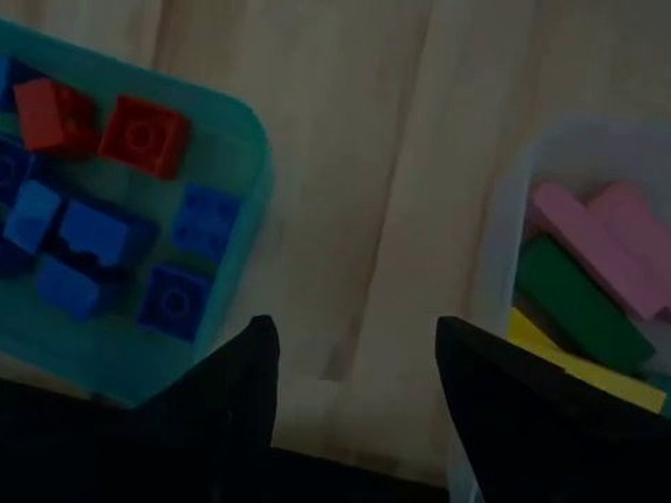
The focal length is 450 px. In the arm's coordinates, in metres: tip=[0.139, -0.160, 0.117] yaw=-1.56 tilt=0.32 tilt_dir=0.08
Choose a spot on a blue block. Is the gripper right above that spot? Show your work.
Blue block: pixel (175, 295)
Where the gripper would land: (347, 285)
Error right in the picture ~ -0.084 m
Error up in the picture ~ -0.003 m
Picture right, in the arm's axes = (cos(yaw), sin(yaw)) = (cos(-1.56), sin(-1.56)) = (0.011, -1.000)
Picture up, in the arm's axes = (-sin(yaw), cos(yaw)) = (1.000, 0.011)
Move = error right * picture right + error up * picture up = -0.084 * (0.011, -1.000) + (-0.003) * (1.000, 0.011) = (-0.004, 0.084) m
Goal = tip + move = (0.139, -0.160) + (-0.004, 0.084) = (0.135, -0.076) m
Distance to move = sqrt((-0.004)**2 + 0.084**2) = 0.084 m
Lined up (within 0.02 m)? 0.084 >= 0.02, so no
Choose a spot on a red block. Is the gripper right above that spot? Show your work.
Red block: pixel (144, 141)
Where the gripper would land: (347, 285)
Error right in the picture ~ -0.099 m
Error up in the picture ~ 0.072 m
Picture right, in the arm's axes = (cos(yaw), sin(yaw)) = (cos(-1.56), sin(-1.56)) = (0.011, -1.000)
Picture up, in the arm's axes = (-sin(yaw), cos(yaw)) = (1.000, 0.011)
Move = error right * picture right + error up * picture up = -0.099 * (0.011, -1.000) + 0.072 * (1.000, 0.011) = (0.071, 0.100) m
Goal = tip + move = (0.139, -0.160) + (0.071, 0.100) = (0.210, -0.060) m
Distance to move = sqrt(0.071**2 + 0.100**2) = 0.123 m
Lined up (within 0.02 m)? 0.123 >= 0.02, so no
